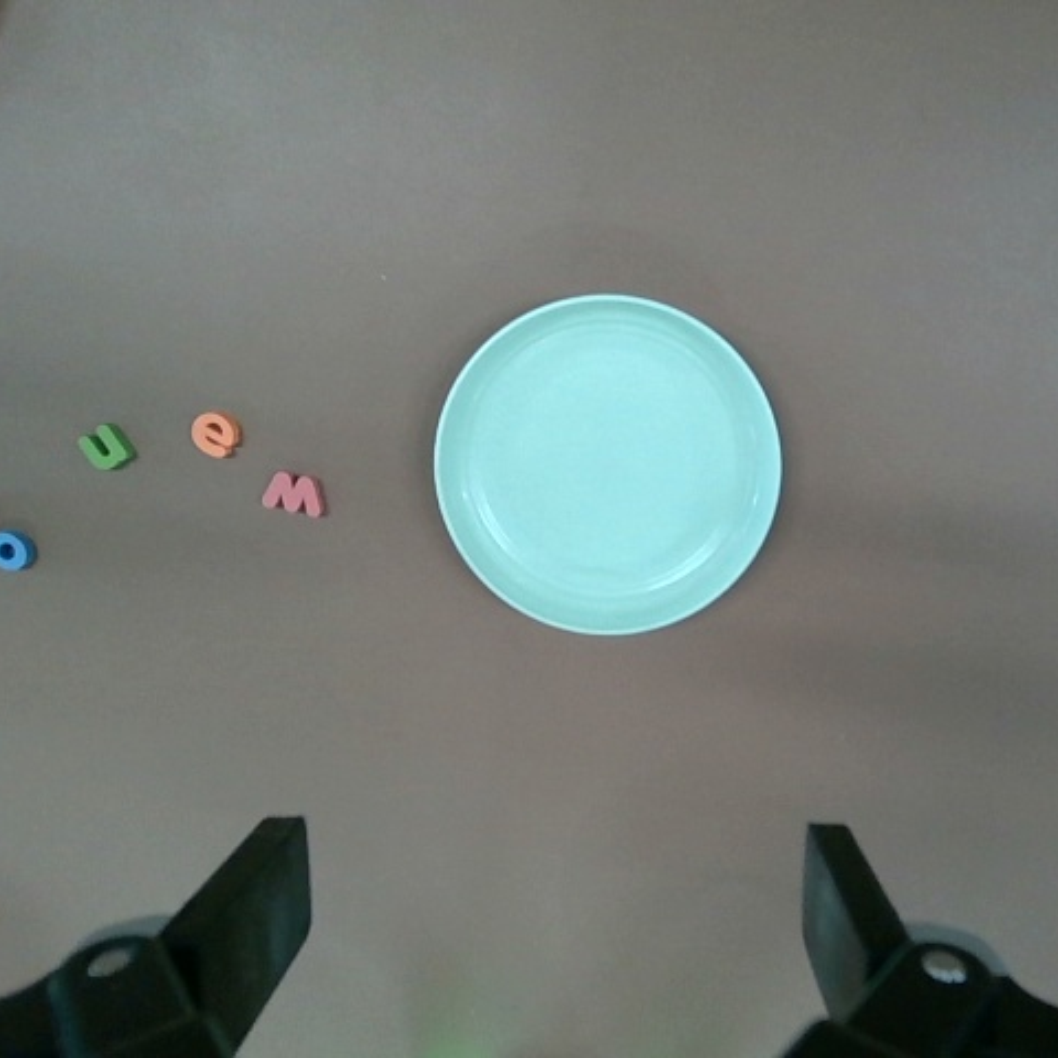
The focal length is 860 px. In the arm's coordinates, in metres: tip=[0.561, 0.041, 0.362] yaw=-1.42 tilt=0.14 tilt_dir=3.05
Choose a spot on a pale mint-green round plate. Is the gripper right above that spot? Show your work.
Pale mint-green round plate: at (607, 450)
Where the gripper would land: (615, 482)
Error right in the picture ≈ -0.005 m
Error up in the picture ≈ 0.019 m
Picture right, in the arm's axes = (cos(yaw), sin(yaw)) = (cos(-1.42), sin(-1.42)) = (0.150, -0.989)
Picture up, in the arm's axes = (-sin(yaw), cos(yaw)) = (0.989, 0.150)
Move = error right * picture right + error up * picture up = -0.005 * (0.150, -0.989) + 0.019 * (0.989, 0.150) = (0.018, 0.008) m
Goal = tip + move = (0.561, 0.041) + (0.018, 0.008) = (0.579, 0.049) m
Distance to move = sqrt(0.018^2 + 0.008^2) = 0.01970 m
Lined up (within 0.02 m)? 0.01970 < 0.02, so yes
